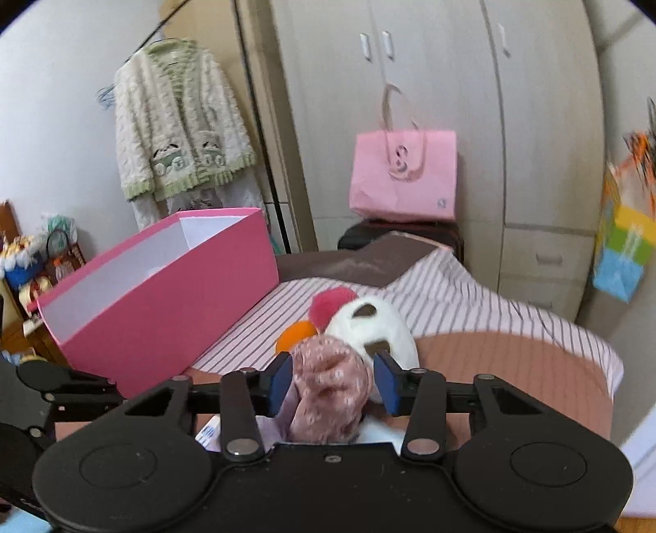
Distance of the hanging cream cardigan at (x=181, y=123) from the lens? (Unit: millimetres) 907
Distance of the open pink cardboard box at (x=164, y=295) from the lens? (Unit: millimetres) 258
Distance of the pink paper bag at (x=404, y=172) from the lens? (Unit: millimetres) 794
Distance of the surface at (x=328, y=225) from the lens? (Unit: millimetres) 1131
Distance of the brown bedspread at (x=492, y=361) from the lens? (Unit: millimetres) 243
